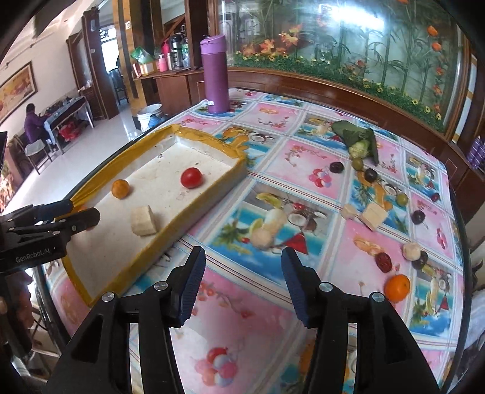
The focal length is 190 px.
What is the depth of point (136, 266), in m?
0.168
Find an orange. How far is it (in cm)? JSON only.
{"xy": [120, 188], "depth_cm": 25.5}
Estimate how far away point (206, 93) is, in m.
0.437
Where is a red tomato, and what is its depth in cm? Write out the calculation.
Position in the image: (191, 179)
Edges: (180, 177), (202, 177)
Span in the image = 202 − 180 = 22 px
Physical span ≈ 3.3 cm
Depth = focal length × physical span / span in the image = 190 × 3.3 / 22 = 28.5 cm
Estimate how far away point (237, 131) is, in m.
0.391
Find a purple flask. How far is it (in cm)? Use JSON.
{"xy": [212, 47], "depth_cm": 32.5}
